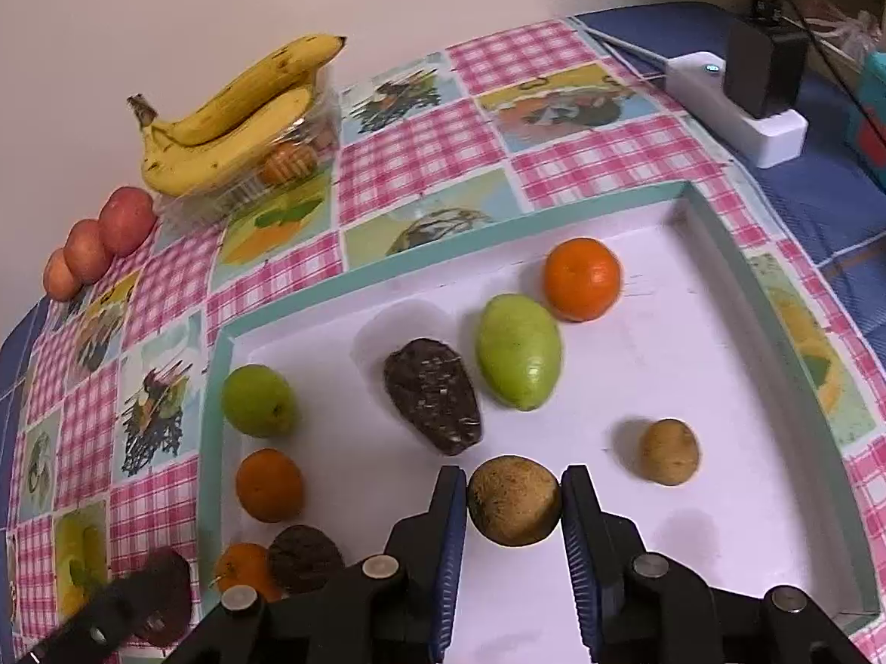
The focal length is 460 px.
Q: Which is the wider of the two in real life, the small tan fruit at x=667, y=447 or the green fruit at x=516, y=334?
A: green fruit
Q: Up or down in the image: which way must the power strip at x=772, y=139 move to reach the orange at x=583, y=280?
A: down
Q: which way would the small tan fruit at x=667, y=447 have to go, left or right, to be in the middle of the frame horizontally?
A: left
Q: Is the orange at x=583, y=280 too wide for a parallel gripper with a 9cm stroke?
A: Nope
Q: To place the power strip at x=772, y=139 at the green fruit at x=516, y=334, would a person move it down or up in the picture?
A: down
